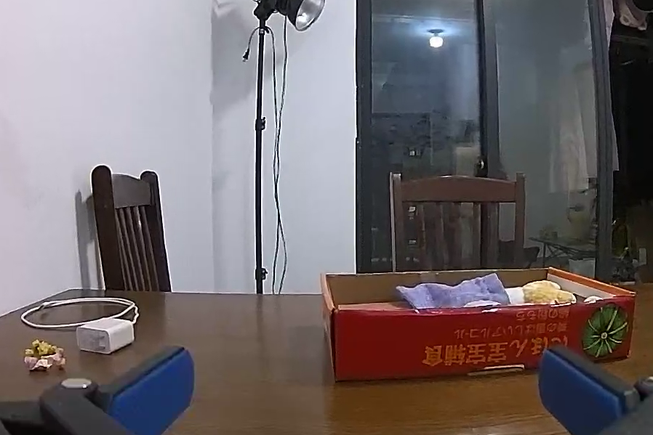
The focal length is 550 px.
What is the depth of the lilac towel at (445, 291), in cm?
71.2
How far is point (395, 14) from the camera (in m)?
2.357
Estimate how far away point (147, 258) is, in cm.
127.2
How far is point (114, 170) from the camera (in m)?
1.168
